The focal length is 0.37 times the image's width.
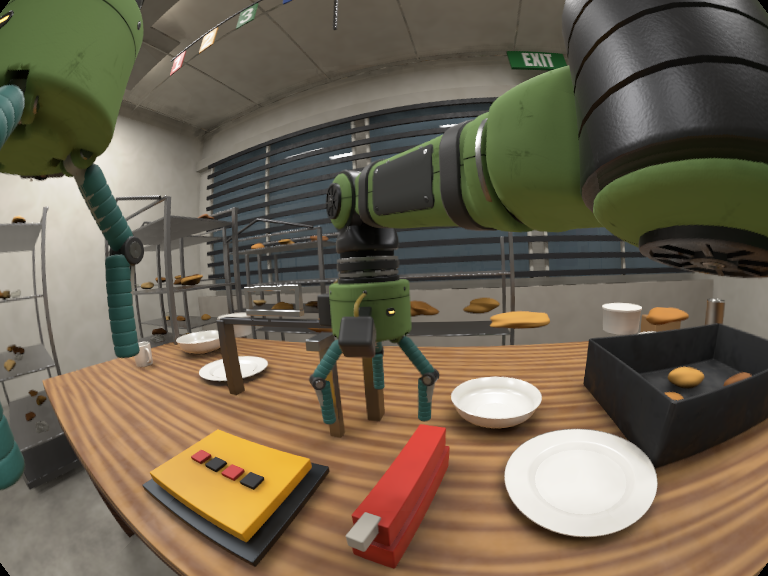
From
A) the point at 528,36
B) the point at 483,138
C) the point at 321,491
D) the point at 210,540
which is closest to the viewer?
the point at 483,138

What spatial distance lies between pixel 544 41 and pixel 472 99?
156.8 cm

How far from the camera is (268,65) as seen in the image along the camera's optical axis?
9.691ft

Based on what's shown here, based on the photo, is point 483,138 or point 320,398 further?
point 320,398

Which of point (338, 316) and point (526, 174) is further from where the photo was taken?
point (338, 316)

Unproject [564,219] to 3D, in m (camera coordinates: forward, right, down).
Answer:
(0.102, 0.077, -0.029)

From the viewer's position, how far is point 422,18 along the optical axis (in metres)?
2.31

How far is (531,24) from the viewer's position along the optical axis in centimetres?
212.5

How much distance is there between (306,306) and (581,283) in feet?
10.37

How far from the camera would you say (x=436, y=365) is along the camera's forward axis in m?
0.90

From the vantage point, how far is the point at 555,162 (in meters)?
0.08

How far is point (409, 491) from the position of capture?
0.27 meters

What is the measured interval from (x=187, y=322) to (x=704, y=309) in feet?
20.98

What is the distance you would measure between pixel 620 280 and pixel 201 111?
701.8 cm

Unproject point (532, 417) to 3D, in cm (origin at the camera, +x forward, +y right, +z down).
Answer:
(51.2, 32.0, 27.9)

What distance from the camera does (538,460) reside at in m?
0.36

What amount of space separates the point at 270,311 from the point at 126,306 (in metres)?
0.57

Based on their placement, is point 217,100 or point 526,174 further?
point 217,100

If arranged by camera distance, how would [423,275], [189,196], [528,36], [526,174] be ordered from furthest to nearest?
1. [189,196]
2. [528,36]
3. [423,275]
4. [526,174]

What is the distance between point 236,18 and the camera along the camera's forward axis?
1.88 meters

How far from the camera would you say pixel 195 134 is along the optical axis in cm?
413.4

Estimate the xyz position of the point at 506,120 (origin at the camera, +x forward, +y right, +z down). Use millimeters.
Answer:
(91, 48, -66)

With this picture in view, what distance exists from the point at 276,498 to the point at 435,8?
4.04 m
